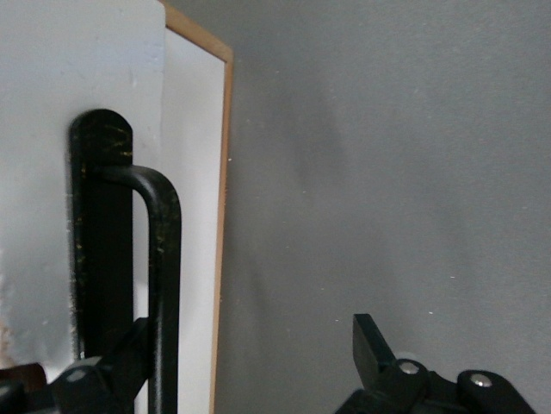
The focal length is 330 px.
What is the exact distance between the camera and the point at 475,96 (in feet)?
0.728

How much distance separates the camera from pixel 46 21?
0.114 meters

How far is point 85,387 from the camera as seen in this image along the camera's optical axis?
0.098 metres

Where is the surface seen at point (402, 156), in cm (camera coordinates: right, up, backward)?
(9.0, 3.9, -24.2)

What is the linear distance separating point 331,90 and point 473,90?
0.097m

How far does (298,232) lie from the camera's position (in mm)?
276

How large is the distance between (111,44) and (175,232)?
3.22 inches

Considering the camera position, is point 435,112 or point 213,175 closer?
point 435,112

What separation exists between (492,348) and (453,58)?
207mm

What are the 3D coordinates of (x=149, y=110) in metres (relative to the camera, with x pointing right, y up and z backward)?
(-0.060, 0.046, -0.154)

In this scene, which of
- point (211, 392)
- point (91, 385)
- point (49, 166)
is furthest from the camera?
point (211, 392)

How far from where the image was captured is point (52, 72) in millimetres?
117

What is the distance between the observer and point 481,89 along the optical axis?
0.220 meters

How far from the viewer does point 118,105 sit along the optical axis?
140mm

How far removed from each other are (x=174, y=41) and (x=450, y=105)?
0.185 meters

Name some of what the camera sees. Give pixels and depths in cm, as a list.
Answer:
- handle (164, 259): 11.9 cm

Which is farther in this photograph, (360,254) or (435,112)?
(360,254)

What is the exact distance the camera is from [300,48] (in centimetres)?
25.4
